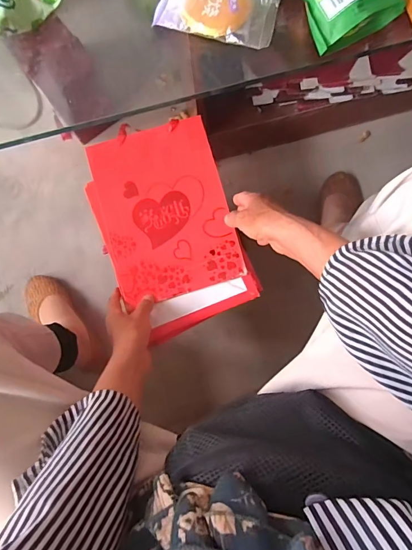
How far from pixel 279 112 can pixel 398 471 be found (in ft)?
2.187

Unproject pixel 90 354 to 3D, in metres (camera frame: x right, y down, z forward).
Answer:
(-0.222, 0.149, 0.740)

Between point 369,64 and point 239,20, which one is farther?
point 369,64

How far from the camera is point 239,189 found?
2.814 ft

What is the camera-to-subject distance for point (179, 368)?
0.809 m

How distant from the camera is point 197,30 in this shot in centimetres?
38.0

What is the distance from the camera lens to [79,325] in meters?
0.760

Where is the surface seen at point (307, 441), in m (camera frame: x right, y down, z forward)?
(0.085, 0.135, 0.321)

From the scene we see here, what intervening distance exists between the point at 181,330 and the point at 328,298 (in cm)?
26.9

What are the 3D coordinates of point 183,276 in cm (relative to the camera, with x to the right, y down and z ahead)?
(-3.3, 0.0, 57.0)

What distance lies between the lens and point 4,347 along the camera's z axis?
0.398 m

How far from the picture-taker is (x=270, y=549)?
0.789ft

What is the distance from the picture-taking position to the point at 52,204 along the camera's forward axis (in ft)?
2.848

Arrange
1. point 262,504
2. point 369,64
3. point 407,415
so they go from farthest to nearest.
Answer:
point 369,64
point 407,415
point 262,504

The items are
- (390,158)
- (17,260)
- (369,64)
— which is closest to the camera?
(369,64)

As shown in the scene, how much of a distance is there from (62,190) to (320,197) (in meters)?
0.591

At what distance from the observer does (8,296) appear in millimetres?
839

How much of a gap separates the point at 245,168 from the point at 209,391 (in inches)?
19.60

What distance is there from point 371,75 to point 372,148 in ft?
0.834

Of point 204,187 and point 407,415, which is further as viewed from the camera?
point 204,187

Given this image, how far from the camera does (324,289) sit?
1.212 ft

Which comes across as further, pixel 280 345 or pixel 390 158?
pixel 390 158

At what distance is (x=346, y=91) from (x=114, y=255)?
1.915ft
